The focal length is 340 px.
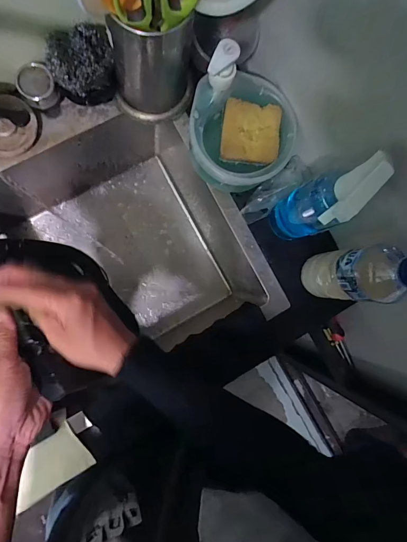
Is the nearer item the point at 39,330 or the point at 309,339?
the point at 39,330

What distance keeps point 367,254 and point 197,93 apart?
0.287 meters

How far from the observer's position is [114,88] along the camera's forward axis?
1.580 feet

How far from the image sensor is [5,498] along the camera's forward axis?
31.9cm

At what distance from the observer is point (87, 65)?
0.407 metres

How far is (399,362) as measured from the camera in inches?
22.89

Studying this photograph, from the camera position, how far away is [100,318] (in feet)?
1.163

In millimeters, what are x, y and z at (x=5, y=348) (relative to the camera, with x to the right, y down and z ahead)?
(-204, 80, 350)

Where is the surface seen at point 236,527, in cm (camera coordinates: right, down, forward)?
(2.5, 18.9, 25.0)

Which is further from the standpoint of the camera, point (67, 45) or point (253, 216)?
point (253, 216)

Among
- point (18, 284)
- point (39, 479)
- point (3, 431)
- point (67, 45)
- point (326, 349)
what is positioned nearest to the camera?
point (3, 431)

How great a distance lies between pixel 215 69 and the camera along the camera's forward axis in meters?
0.368

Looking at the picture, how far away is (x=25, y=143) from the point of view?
475 mm

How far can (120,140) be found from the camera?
1.934 ft

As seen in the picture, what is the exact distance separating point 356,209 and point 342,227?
0.738ft

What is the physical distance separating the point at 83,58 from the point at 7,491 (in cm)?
47.1

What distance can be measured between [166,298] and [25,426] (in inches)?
15.34

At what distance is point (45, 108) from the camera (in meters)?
0.476

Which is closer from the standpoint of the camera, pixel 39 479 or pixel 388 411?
pixel 39 479

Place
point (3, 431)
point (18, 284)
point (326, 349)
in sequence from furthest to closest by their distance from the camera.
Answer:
point (326, 349)
point (18, 284)
point (3, 431)

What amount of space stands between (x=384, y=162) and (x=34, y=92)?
1.450ft

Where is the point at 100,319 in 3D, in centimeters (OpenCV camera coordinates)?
(-10.7, 5.1, 35.4)

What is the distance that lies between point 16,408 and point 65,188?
0.466 metres
